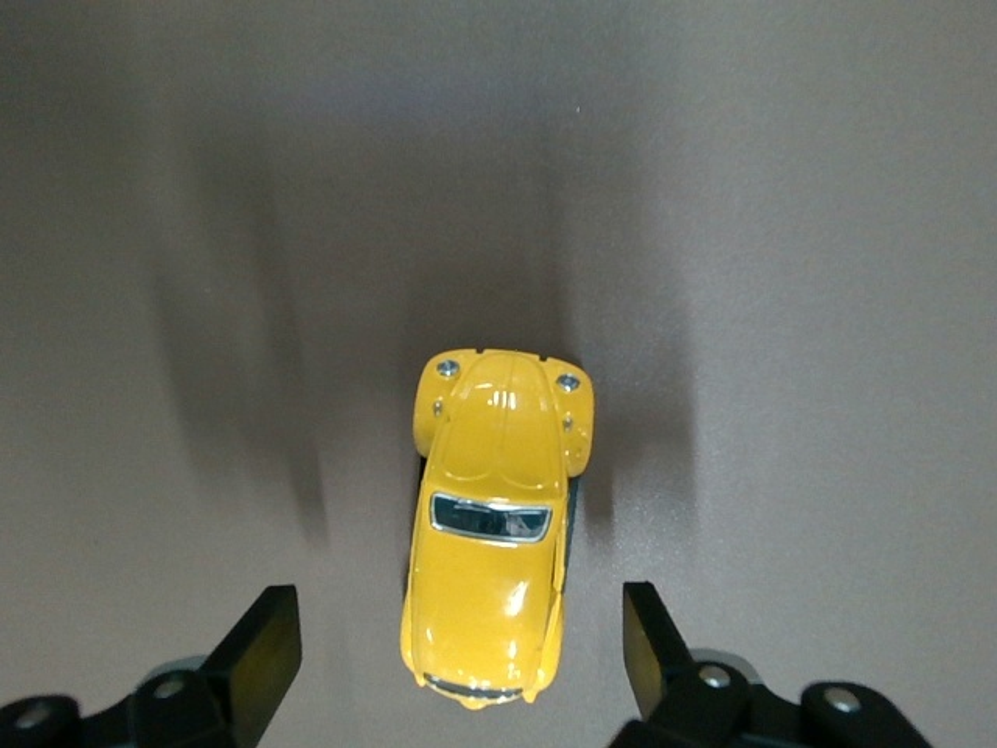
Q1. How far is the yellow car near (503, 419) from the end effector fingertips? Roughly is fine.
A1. 60 mm

